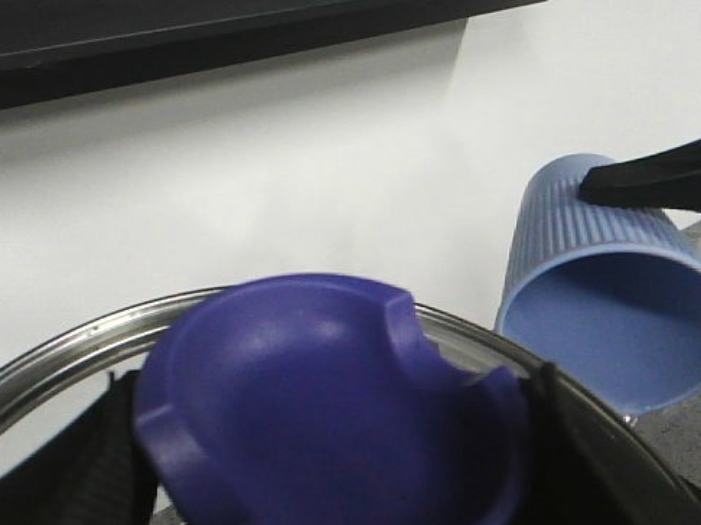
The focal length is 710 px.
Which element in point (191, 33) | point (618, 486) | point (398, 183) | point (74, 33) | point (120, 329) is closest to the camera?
point (618, 486)

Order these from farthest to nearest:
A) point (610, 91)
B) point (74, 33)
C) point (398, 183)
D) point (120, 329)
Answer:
point (610, 91) → point (398, 183) → point (74, 33) → point (120, 329)

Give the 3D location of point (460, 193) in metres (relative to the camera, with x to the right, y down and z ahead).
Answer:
(0.087, -0.054, 0.557)

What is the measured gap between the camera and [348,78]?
0.46 meters

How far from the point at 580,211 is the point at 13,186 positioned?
0.28m

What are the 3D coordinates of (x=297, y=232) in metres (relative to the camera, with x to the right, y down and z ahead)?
(-0.036, -0.020, 0.479)

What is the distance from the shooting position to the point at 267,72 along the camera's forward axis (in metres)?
0.42

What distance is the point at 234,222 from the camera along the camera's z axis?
0.45 m

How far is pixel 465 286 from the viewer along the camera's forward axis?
0.60 metres

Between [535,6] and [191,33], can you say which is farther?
[535,6]

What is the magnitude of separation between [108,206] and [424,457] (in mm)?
331

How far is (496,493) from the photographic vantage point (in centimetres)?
9.4

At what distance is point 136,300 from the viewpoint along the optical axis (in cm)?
42.4

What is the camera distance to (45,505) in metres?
0.07

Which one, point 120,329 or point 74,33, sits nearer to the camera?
point 120,329

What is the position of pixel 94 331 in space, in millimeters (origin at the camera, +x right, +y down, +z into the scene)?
(-62, 16, 172)

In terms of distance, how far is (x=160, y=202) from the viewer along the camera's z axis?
1.347 ft

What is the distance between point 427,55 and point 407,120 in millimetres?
47

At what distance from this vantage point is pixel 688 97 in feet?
2.27

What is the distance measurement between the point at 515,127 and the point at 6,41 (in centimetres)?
39.6

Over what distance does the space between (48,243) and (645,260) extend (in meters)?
0.30

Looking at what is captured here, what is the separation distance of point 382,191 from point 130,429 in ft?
1.40

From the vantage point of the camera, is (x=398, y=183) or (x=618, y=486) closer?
(x=618, y=486)
